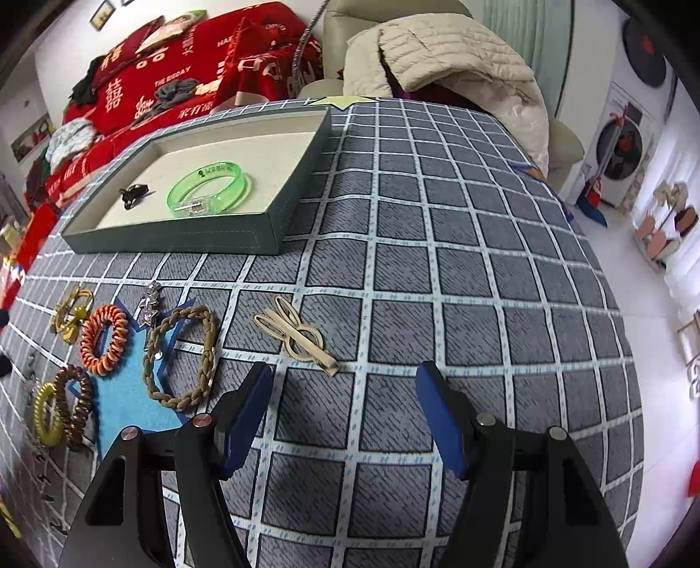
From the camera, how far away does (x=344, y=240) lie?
0.172m

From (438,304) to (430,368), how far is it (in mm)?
48

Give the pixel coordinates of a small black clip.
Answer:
[133, 194]

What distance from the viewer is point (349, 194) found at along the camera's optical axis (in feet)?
0.656

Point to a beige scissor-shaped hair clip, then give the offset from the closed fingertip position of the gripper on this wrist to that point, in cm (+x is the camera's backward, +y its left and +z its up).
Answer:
(297, 334), offset (-0.6, 2.4, 1.8)

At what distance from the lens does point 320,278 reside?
0.516ft

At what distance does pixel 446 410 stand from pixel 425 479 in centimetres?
4.6

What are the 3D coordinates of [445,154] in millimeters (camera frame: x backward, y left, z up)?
(-244, -111, 156)

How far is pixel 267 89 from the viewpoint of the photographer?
70.1cm

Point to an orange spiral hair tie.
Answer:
(104, 340)

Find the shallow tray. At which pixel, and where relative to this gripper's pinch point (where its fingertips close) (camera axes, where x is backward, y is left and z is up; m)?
(302, 174), offset (-0.059, 0.032, 0.131)

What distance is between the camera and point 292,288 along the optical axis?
15.4 cm

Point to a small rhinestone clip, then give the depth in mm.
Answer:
(148,306), 145 mm

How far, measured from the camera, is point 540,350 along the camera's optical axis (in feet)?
0.407

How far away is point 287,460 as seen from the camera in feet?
0.339

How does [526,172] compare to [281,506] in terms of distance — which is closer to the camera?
[281,506]

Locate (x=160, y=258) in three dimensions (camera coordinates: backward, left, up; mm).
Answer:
(-178, 145, 32)

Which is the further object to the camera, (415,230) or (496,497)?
(415,230)

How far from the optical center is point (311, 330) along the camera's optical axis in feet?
0.453

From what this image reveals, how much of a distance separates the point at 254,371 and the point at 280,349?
0.031 m

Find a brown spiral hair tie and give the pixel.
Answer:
(76, 406)

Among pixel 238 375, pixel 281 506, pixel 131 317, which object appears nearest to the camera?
pixel 281 506

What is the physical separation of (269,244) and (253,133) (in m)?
0.225
